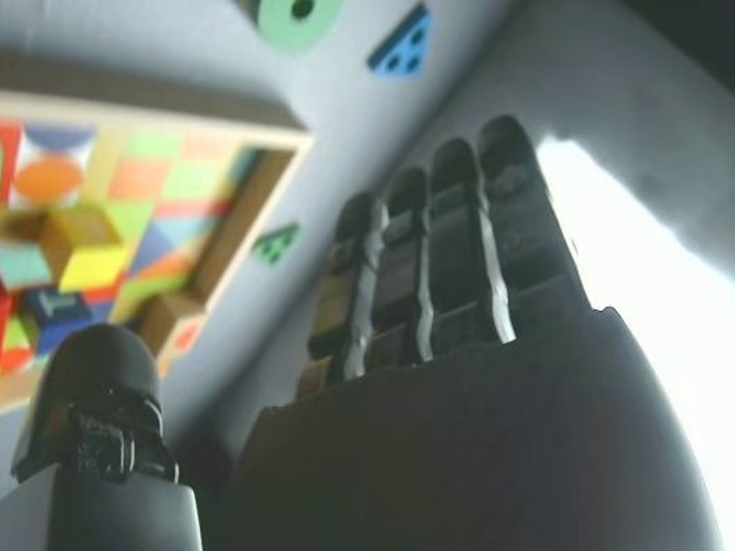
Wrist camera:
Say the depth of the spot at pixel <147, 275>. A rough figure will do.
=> That's 25 cm.
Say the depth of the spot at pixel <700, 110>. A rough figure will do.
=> That's 25 cm.
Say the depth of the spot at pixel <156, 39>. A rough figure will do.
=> That's 17 cm.
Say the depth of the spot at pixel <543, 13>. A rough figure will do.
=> That's 29 cm.
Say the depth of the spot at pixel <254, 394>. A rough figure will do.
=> That's 42 cm.
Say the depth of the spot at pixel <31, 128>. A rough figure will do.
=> That's 16 cm.
